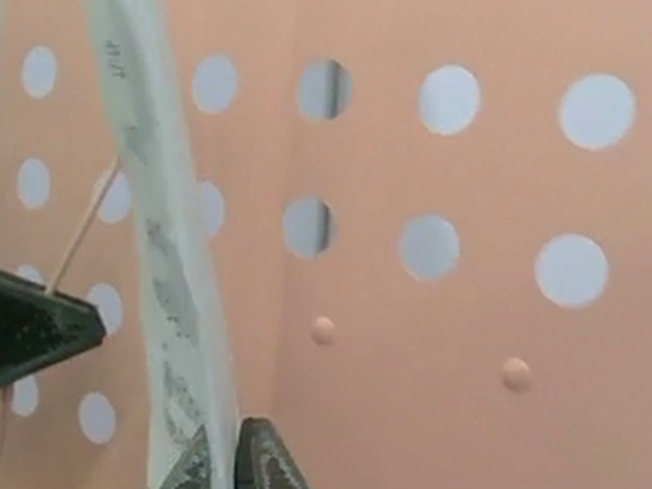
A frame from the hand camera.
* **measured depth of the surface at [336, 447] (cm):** 30.4
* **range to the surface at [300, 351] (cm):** 31.2
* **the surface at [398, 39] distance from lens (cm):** 29.5
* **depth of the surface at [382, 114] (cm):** 29.8
